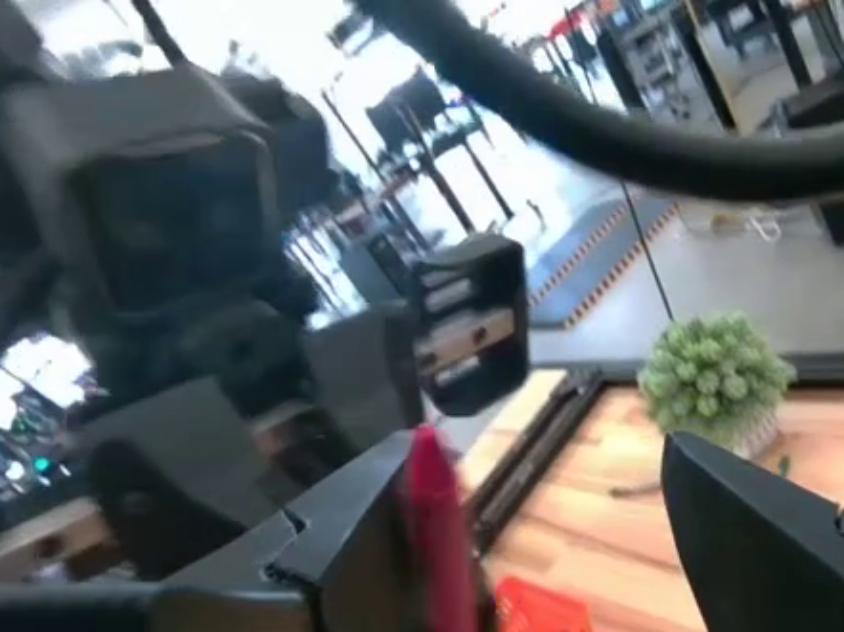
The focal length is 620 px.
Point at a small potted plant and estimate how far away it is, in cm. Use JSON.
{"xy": [714, 380], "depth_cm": 57.4}
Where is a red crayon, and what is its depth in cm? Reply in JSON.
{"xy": [433, 491], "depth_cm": 8.9}
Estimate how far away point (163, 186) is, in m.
0.14
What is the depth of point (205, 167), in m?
0.14
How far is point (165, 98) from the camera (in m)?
0.14
